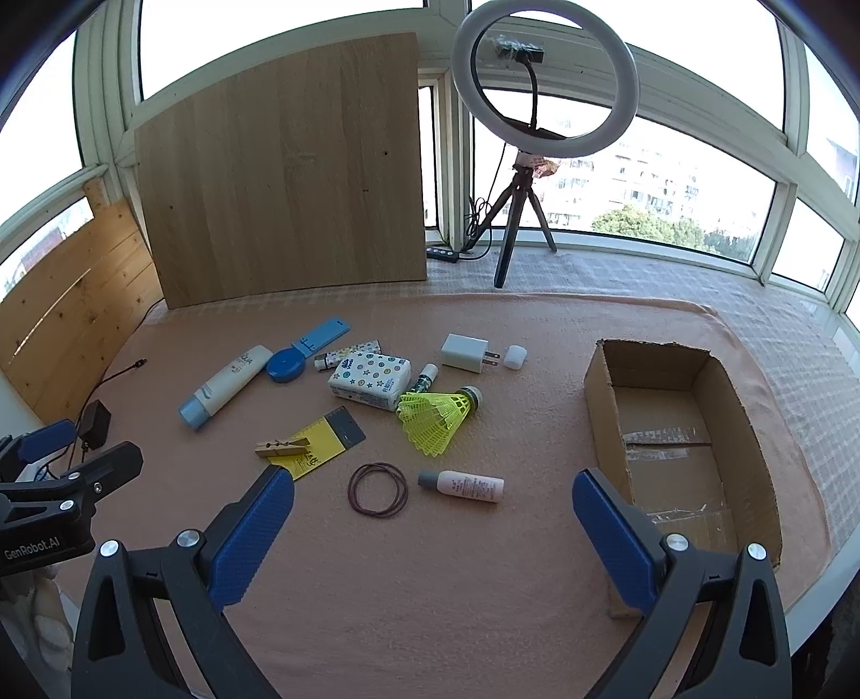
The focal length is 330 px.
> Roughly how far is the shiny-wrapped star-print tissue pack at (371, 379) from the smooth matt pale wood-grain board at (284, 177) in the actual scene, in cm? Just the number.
35.9
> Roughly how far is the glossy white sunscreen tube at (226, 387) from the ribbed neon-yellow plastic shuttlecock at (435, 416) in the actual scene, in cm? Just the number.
25.5
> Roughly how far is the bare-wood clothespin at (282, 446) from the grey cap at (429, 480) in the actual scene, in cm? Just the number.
14.9
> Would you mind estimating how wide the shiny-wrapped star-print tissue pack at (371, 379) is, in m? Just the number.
0.056
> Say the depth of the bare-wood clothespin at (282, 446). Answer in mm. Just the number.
298
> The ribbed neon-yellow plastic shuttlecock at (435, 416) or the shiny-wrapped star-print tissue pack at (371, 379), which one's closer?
ribbed neon-yellow plastic shuttlecock
